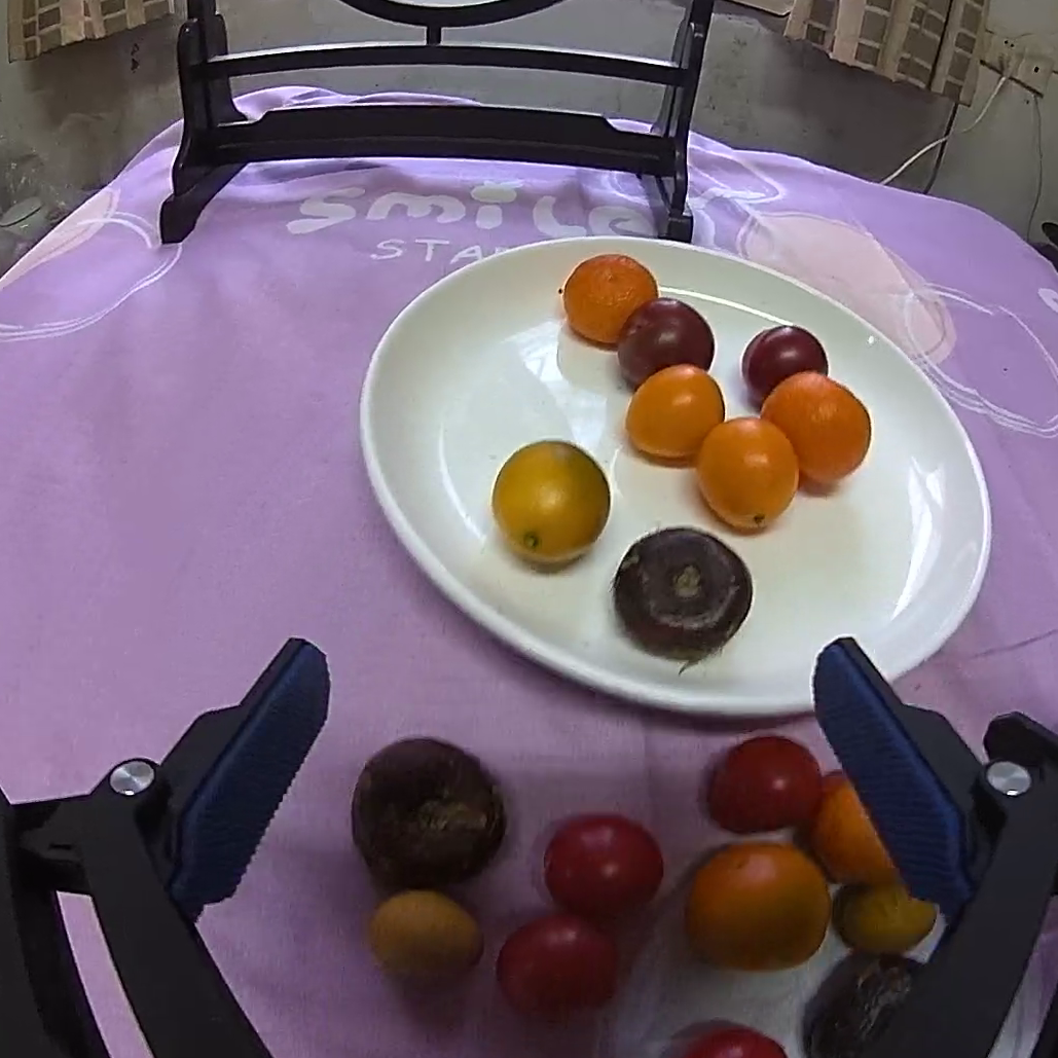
Considering only the dark brown round fruit at (683, 591) and the round painted screen, is the dark brown round fruit at (683, 591) in the foreground or the background? -> the foreground
Adding atmospheric haze in post, where far objects fade toward gray, which of the dark brown round fruit at (683, 591) or the round painted screen would fade more toward gray? -> the round painted screen
A graduated filter darkens the photo progressively toward its bottom edge. Which of the round painted screen or the dark brown round fruit at (683, 591) gets darkened more? -> the dark brown round fruit
To crop this photo so the orange tangerine at (818, 427) stays in but the round painted screen is cut off, which side should I trim from, right or left? -> left
If you stuck a marker halfway between the round painted screen and the dark brown round fruit at (683, 591), which side of the marker would the dark brown round fruit at (683, 591) be on, left or right? -> right
